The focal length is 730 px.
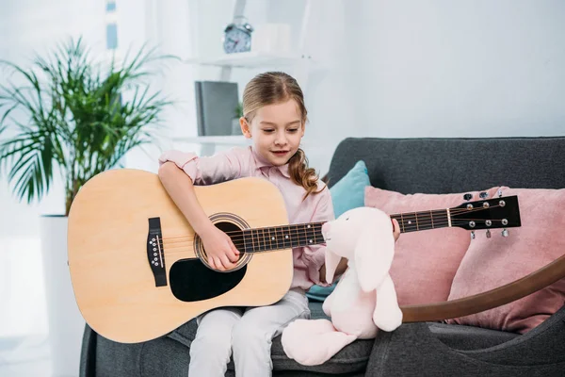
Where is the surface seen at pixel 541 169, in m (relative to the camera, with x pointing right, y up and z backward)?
(0.72, 0.05, -2.01)

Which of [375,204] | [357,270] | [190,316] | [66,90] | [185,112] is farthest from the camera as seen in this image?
[185,112]

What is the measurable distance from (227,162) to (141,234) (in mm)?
320

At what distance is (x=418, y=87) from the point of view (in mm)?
2764

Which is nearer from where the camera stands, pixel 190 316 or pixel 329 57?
pixel 190 316

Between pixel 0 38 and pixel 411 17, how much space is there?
2.17 meters

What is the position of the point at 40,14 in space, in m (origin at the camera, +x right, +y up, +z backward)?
(-1.28, 0.92, -3.86)

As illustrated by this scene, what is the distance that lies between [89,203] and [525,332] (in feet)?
3.77

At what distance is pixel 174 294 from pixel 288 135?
0.51m

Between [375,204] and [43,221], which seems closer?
[375,204]

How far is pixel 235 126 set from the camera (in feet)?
10.6

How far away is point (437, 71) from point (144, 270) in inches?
55.1

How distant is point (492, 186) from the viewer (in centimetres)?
213

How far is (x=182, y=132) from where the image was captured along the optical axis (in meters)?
4.04

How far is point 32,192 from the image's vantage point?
2930 millimetres

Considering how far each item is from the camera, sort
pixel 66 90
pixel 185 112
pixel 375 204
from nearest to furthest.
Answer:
pixel 375 204
pixel 66 90
pixel 185 112

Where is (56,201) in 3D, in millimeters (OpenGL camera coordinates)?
(-1233, -69, -3984)

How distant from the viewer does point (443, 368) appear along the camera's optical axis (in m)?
1.62

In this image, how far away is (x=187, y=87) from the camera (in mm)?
3975

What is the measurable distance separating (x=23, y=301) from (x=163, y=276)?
227cm

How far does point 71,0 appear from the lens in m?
3.96

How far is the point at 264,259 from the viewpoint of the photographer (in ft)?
6.08

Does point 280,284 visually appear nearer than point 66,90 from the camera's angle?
Yes
